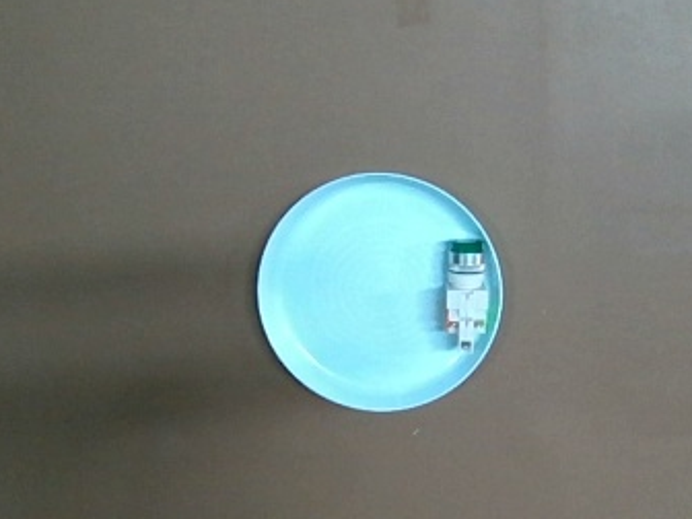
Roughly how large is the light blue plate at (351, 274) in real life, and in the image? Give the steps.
Real size: about 18.5 cm
Edge pixels: (258, 292), (501, 292)
Size in pixels = 501 - 258 = 243 px
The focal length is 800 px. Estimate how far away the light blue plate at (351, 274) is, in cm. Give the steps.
Distance from the camera = focal length * real size / size in pixels = 800 * 18.5 / 243 = 60.9 cm
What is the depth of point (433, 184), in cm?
60.4
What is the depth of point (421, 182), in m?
0.594
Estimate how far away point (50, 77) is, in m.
0.590
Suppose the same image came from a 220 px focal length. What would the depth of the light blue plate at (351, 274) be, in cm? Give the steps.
Distance from the camera = focal length * real size / size in pixels = 220 * 18.5 / 243 = 16.7 cm
